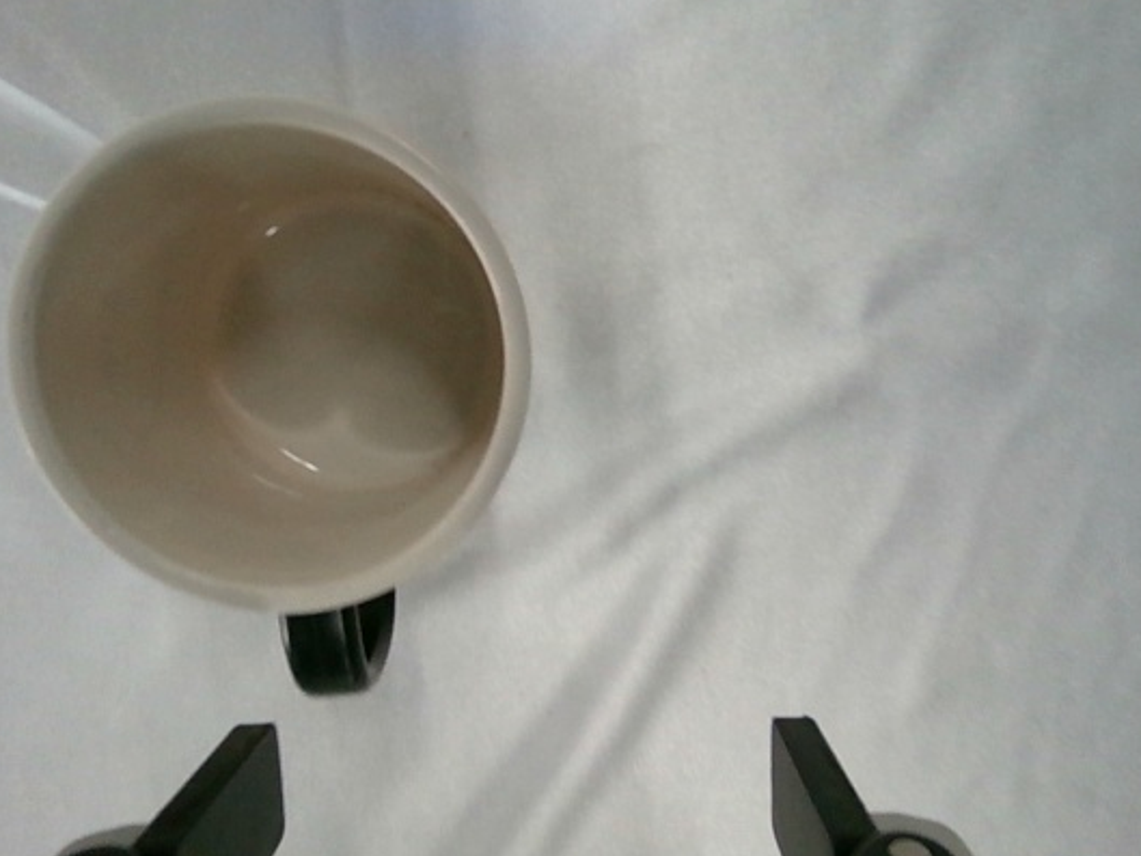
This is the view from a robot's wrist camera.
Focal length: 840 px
### Could you check if the cup is to the left or right of the cloth located at column 876, row 208 in this image?
left

### Is the cup skinnier than 11 inches? Write 1 for yes and 0 for no.
1

### To drag the cloth located at column 876, row 208 across to the cup, does it go up or down in the image?
down

